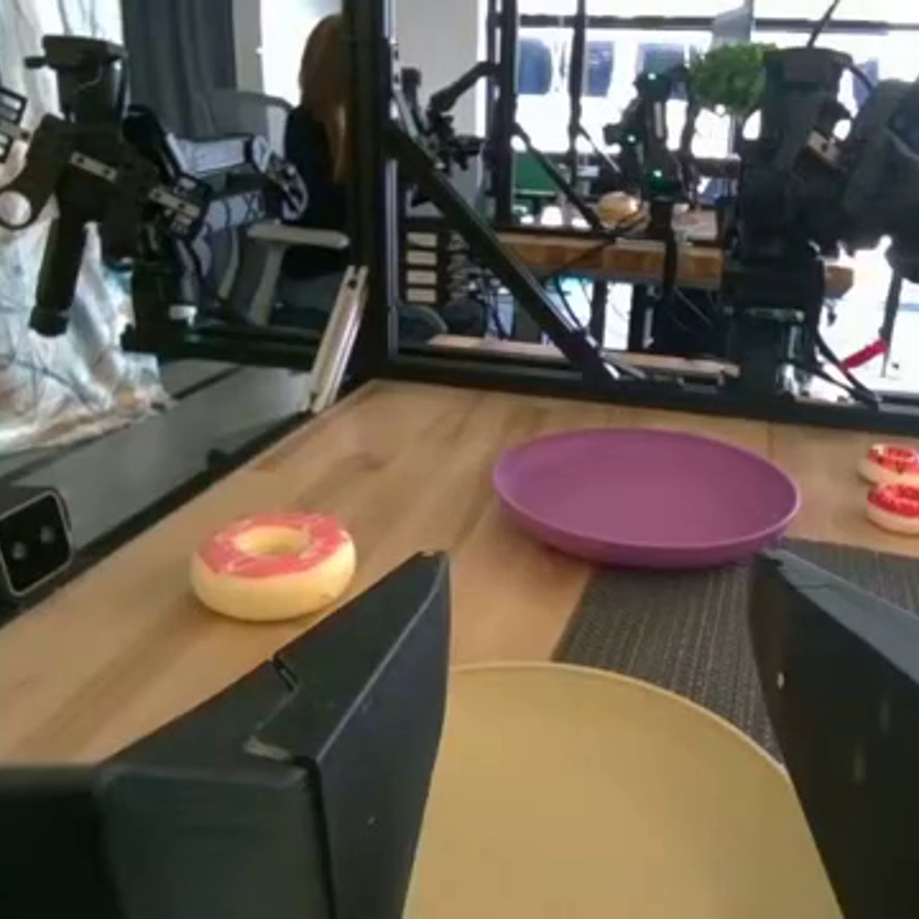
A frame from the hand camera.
A gripper closing on the pink donut needs an opening of about 8.1 centimeters.
The pink donut lies at roughly 42.0 centimeters from the camera.
